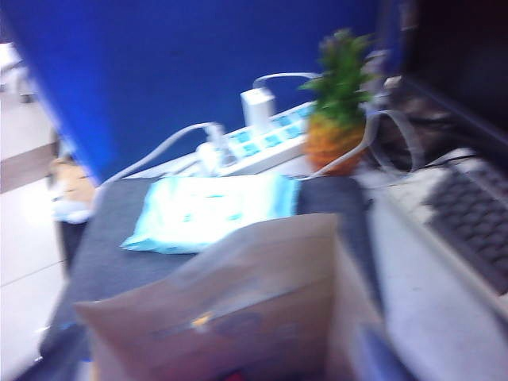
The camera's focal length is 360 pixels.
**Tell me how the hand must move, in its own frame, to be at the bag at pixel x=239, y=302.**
left: 0.006m, down: 0.105m and forward: 0.101m

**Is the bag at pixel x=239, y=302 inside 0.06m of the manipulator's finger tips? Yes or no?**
no

